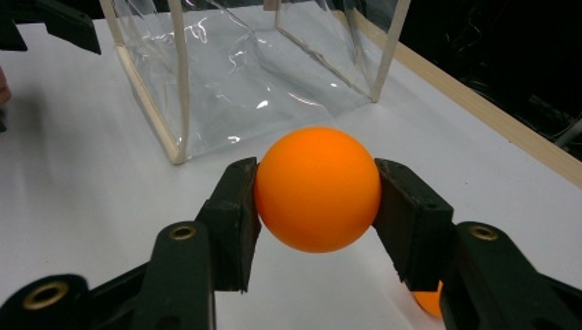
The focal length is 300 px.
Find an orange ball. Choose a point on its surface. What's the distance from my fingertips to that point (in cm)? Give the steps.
Where the fingertips would meet: pixel (314, 182), depth ≈ 11.2 cm
Orange ball: pixel (317, 190), depth ≈ 7.8 cm
Forward = object depth - fingertip depth = 7.8 - 11.2 = -3.4 cm
Right of the fingertips ≈ -0.2 cm
Down from the fingertips ≈ 0.0 cm
Total distance = √(forward² + right² + down²) = √((-3.4)² + (-0.2)² + 0.0²) = 3.4 cm
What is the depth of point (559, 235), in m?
0.262
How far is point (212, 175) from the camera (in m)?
0.249
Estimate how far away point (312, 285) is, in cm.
20.1
